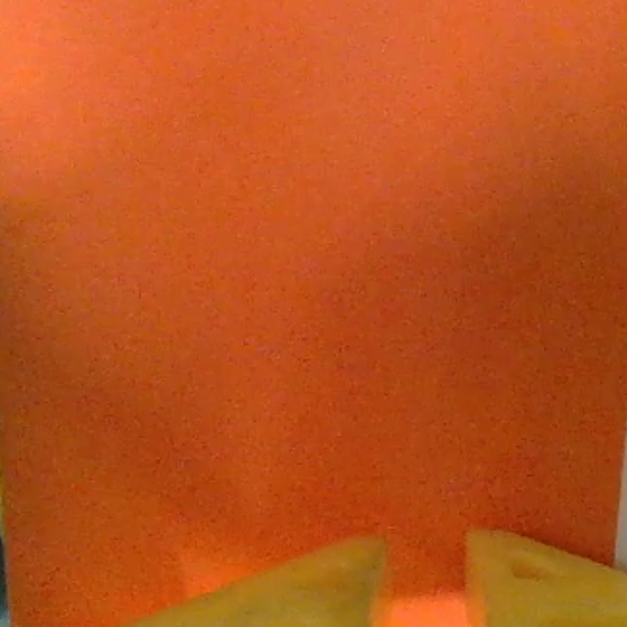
Estimate the sideways and vertical offset of the orange paper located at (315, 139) from the gripper's line of sight. Use mm. No need to be exact. -> Roughly 14 mm to the left and 47 mm up.
What distance is the orange paper from the camera at (mm)? No need to be exact. -> Roughly 96 mm from the viewpoint.
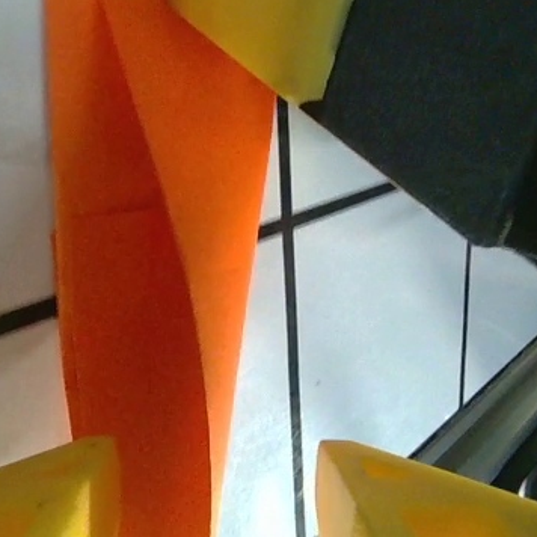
Estimate the sideways and vertical offset of the orange paper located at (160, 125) from the gripper's line of sight. Use mm. No need to be exact. -> Roughly 10 mm to the left and 45 mm up.
What distance is the orange paper from the camera at (mm)? No need to be exact. -> Roughly 107 mm from the viewpoint.
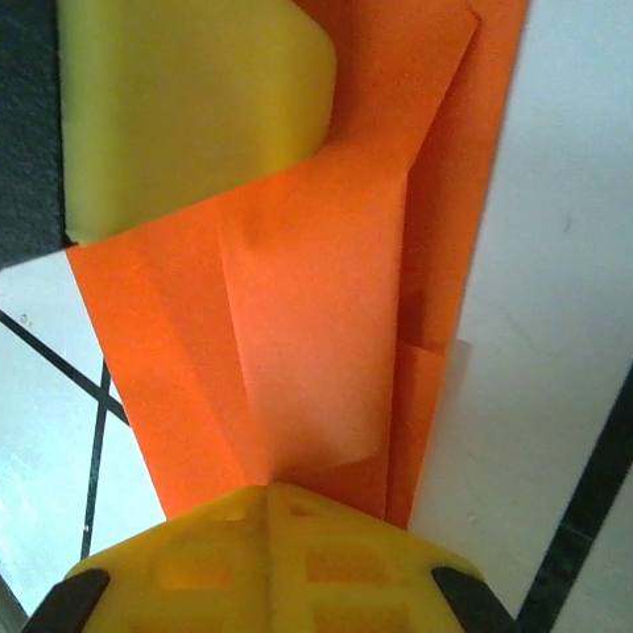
Estimate the sideways and vertical offset of the orange paper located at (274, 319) from the gripper's line of sight. Use mm. No need to be exact. -> Roughly 1 mm to the right and 34 mm up.
What distance is the orange paper from the camera at (mm)? No need to be exact. -> Roughly 86 mm from the viewpoint.
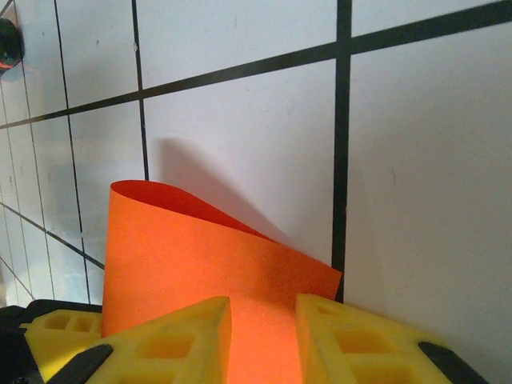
Estimate the sideways and vertical offset of the orange paper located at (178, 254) from the gripper's line of sight. Use mm. No need to be exact. -> Roughly 28 mm to the left and 7 mm up.
What distance is the orange paper from the camera at (mm)? No need to be exact. -> Roughly 106 mm from the viewpoint.
